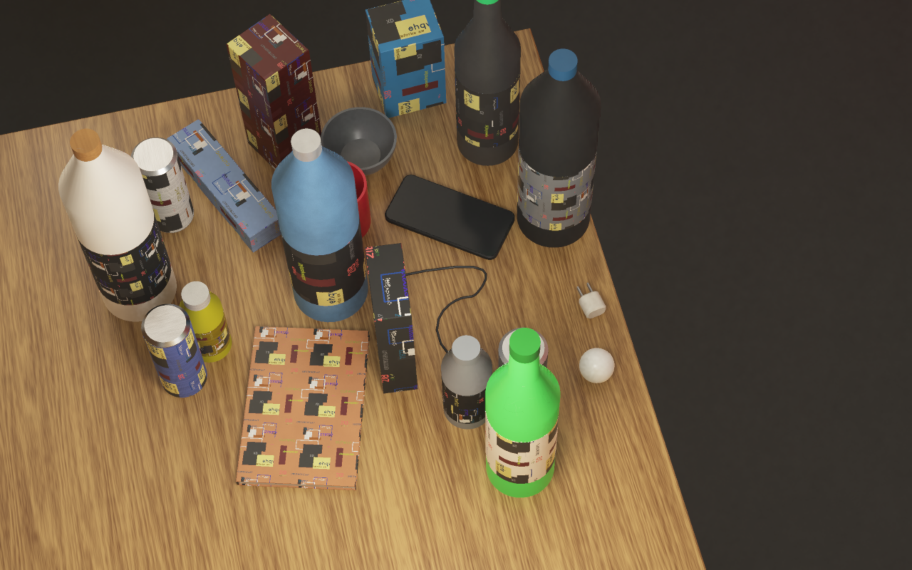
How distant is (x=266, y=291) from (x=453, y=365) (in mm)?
302

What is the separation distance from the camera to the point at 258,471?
1.879 meters

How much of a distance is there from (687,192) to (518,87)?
116.8 cm

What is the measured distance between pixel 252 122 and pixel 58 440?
0.439 metres

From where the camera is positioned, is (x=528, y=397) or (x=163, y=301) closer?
(x=528, y=397)

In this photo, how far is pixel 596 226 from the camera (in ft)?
10.057

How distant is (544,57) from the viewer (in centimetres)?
325.1

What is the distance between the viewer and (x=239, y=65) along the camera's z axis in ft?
6.368

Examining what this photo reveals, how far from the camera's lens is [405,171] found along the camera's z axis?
6.830ft

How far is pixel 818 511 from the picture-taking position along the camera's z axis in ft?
9.165

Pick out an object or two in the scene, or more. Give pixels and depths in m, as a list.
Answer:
- can (174,350): 1.833 m
- box (392,317): 1.781 m

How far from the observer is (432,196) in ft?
6.739

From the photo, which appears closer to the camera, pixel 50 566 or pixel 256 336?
pixel 50 566

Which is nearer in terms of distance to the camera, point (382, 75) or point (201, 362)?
point (201, 362)

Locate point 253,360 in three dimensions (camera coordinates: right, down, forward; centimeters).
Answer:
(-23.2, 8.6, 194.6)

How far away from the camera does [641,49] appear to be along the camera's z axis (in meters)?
3.256

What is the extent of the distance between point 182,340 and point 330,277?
0.592ft

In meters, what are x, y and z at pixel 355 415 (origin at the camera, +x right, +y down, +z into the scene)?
(-0.112, 0.146, 1.911)
